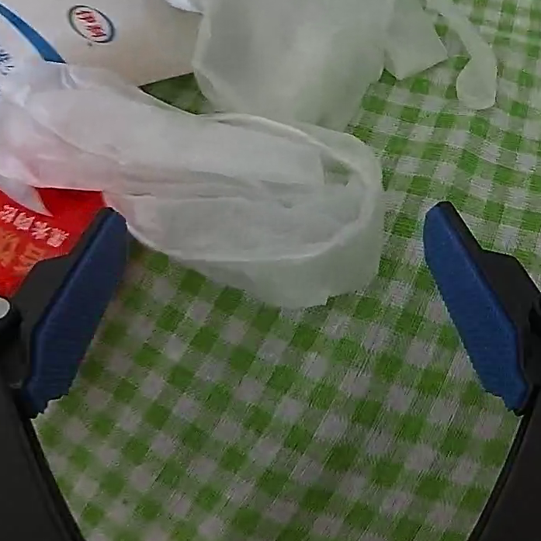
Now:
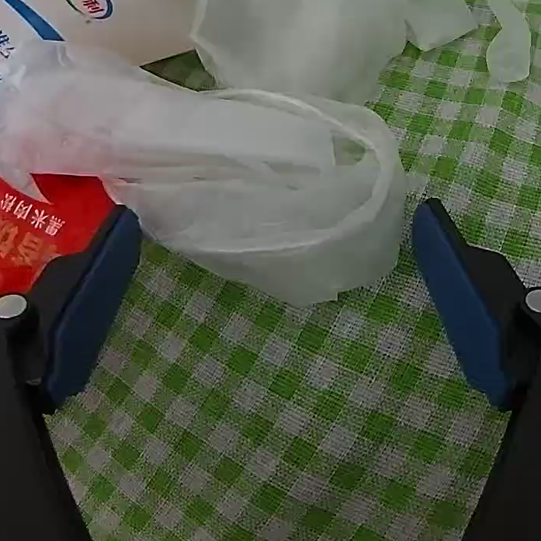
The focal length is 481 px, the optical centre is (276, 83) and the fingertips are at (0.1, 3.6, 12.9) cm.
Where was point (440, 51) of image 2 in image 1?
[414, 79]
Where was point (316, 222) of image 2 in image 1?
[310, 236]
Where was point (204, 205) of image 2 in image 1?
[207, 219]
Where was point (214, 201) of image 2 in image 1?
[216, 216]
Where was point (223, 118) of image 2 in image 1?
[225, 141]
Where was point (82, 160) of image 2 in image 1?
[89, 176]
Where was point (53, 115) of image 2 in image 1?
[61, 133]
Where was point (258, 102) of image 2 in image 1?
[256, 127]
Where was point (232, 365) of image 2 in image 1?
[233, 364]
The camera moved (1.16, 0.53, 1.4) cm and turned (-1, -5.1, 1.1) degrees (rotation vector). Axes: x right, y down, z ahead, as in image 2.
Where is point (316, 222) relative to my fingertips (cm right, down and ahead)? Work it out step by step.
Same point in image 1: (310, 236)
Lens distortion: small
Without the rotation = (310, 236) rotated by (1, 5.1, -1.1) degrees = (356, 227)
Disparity in x = 356 − 316 = 40 px
Pixels from centre = 356 − 276 = 80 px
Depth = (focal length × move right − pixels from centre × move ahead) ÷ disparity = (481 × 1.16 − 80 × 1.4) ÷ 40 = (557.96 − 112) ÷ 40 = 445.96 ÷ 40 = 11.1 cm
Right of the camera = (x − centre x) × depth ÷ focal length = (316 − 276) × 11.1 ÷ 481 = 0.9 cm
Down from the camera = (y − centre y) × depth ÷ focal length = (222 − 83) × 11.1 ÷ 481 = 3.2 cm
From the fingertips = (right, down, depth) − fingertips = (0.9, 3.2, 11.1) − (0.1, 3.6, 12.9) = (0.8, -0.4, -1.8) cm
Between the fingers? yes
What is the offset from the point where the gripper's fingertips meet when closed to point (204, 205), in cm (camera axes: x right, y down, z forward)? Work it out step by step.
Same point in image 1: (207, 219)
Lens distortion: small
Without the rotation = (207, 219) rotated by (1, 5.1, -1.1) degrees = (253, 210)
Disparity in x = 253 − 204 = 49 px
Pixels from centre = 253 − 276 = -23 px
Depth = (focal length × move right − pixels from centre × move ahead) ÷ disparity = (481 × 1.16 − (-23) × 1.4) ÷ 49 = (557.96 − (-32.2)) ÷ 49 = 590.16 ÷ 49 = 12.0 cm
Right of the camera = (x − centre x) × depth ÷ focal length = (204 − 276) × 12.0 ÷ 481 = -1.8 cm
Down from the camera = (y − centre y) × depth ÷ focal length = (205 − 83) × 12.0 ÷ 481 = 3.0 cm
From the fingertips = (right, down, depth) − fingertips = (-1.8, 3.0, 12.0) − (0.1, 3.6, 12.9) = (-1.9, -0.6, -0.9) cm
Between the fingers? yes
